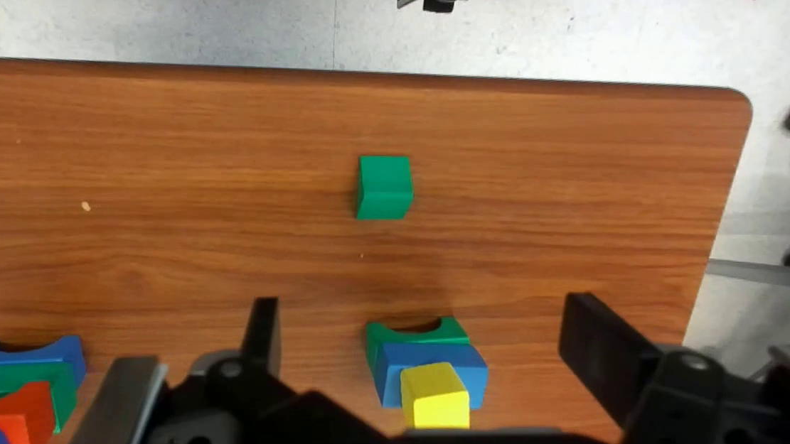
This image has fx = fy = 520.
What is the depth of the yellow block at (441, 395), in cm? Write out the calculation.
True size ~ 3.7 cm
Edge pixels: (401, 395), (468, 395)
Size in pixels = 468 - 401 = 67 px
Distance = focal length * true size / size in pixels = 520 * 3.7 / 67 = 28.7 cm
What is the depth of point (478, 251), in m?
0.348
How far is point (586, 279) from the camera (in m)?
0.364
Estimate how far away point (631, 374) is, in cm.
12.7
